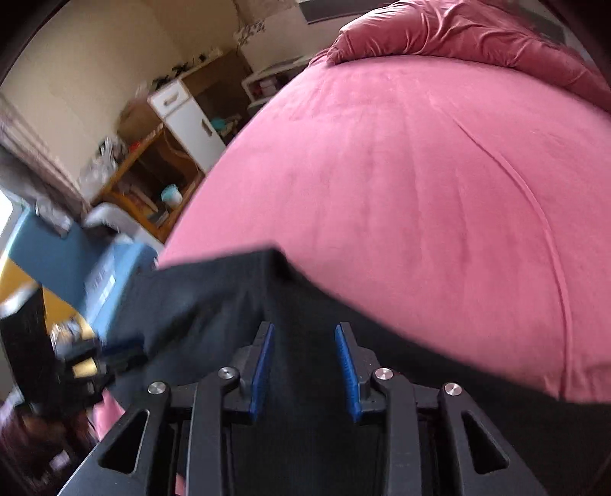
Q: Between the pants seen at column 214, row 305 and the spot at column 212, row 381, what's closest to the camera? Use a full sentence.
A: Of the spot at column 212, row 381 and the pants seen at column 214, row 305, the one nearer the lens is the spot at column 212, row 381.
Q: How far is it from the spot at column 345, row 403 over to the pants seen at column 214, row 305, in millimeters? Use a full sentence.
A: The real-world distance between the spot at column 345, row 403 and the pants seen at column 214, row 305 is approximately 151 mm.
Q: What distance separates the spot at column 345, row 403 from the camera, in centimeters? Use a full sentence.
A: The depth of the spot at column 345, row 403 is 13.5 cm.
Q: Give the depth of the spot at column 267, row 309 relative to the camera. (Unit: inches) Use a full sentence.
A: The depth of the spot at column 267, row 309 is 7.4 in.
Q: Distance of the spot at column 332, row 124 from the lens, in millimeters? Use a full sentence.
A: The range from the camera to the spot at column 332, row 124 is 349 mm.
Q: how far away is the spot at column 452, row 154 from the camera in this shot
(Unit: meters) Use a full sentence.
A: Looking through the camera, the spot at column 452, row 154 is about 0.224 m away.
